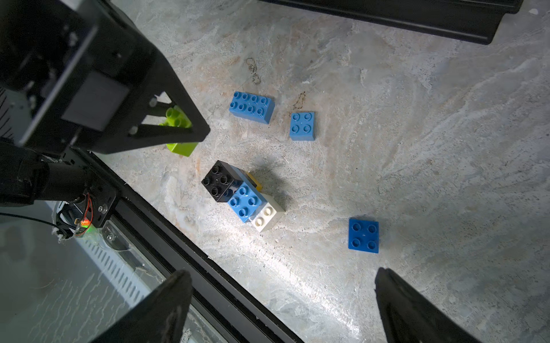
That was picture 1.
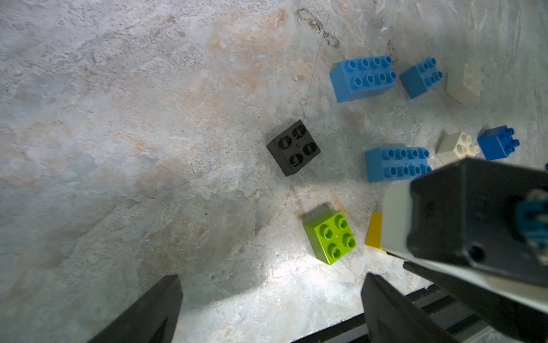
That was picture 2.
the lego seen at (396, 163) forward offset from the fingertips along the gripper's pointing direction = 11.3cm
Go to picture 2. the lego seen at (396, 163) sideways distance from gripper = right: 12.5cm
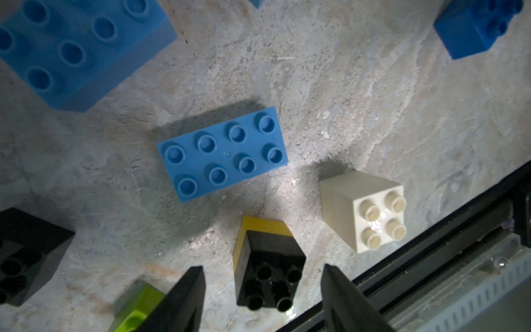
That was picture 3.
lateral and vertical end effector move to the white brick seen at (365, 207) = right: 5.5cm; up: 2.6cm
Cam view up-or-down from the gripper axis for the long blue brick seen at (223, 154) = up
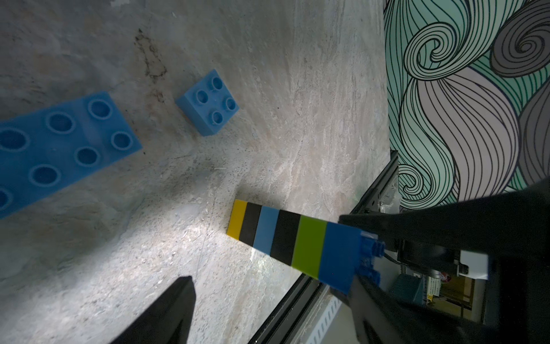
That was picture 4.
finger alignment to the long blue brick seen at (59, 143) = left: 10.0cm; up: 6.0cm
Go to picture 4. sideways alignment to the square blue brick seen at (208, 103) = left: 4.5cm
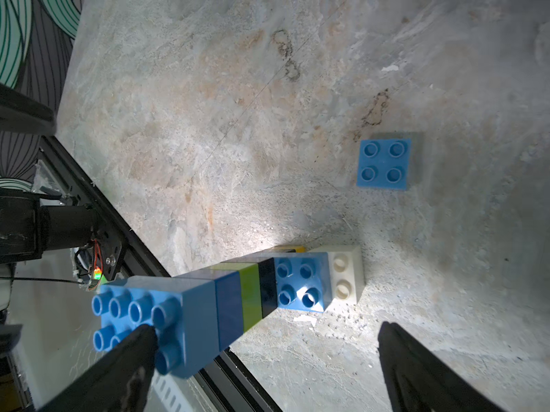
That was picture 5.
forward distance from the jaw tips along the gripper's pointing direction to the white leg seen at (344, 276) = 5.9cm
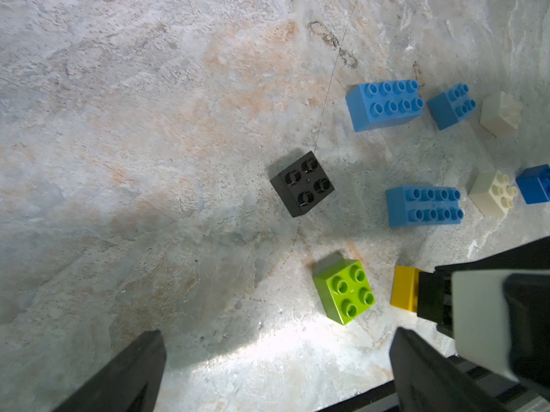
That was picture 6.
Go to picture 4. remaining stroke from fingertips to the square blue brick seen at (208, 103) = 8.3cm
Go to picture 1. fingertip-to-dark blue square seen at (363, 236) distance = 15.7cm
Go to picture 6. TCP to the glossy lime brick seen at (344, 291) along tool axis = 5.7cm
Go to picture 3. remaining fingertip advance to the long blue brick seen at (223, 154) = 3.0cm
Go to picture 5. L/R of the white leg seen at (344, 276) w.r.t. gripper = right
